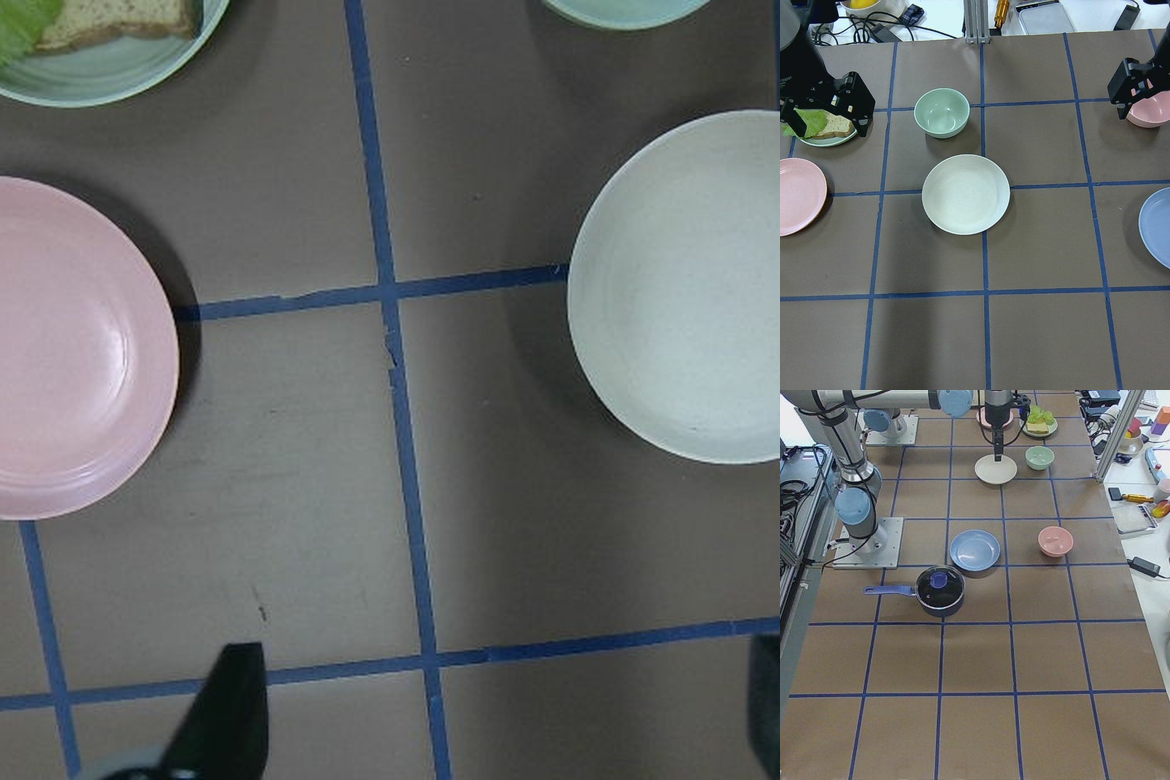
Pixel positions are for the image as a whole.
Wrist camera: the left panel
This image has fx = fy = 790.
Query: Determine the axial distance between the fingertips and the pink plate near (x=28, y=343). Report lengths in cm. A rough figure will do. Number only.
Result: 32
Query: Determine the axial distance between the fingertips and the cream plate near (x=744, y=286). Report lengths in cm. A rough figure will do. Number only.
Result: 32
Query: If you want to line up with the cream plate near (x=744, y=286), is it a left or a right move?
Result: right
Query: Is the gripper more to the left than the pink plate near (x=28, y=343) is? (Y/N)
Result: N
